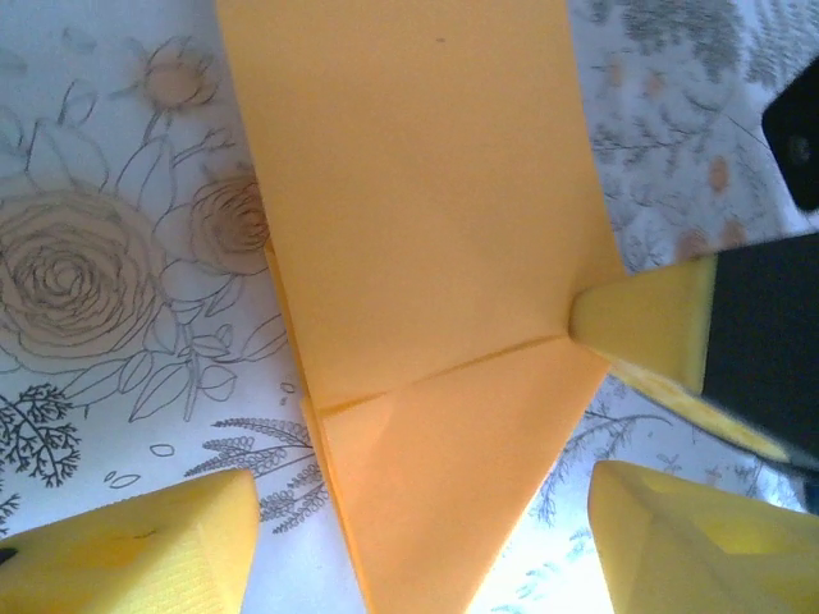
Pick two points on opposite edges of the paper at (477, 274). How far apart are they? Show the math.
Physical size ≈ 10.3 cm
Opposite edges: (289, 316), (614, 245)
Size in pixels = √((614 - 289)² + (316 - 245)²) = 333 px
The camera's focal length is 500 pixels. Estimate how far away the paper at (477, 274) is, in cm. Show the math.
Distance from the camera = focal length × physical size / size in pixels = 500 × 10.3 / 333 = 15.5 cm
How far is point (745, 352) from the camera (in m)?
0.115
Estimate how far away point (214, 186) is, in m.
0.130
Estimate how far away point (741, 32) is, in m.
0.275
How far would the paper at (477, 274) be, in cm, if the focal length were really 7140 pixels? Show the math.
Distance from the camera = focal length × physical size / size in pixels = 7140 × 10.3 / 333 = 220.8 cm
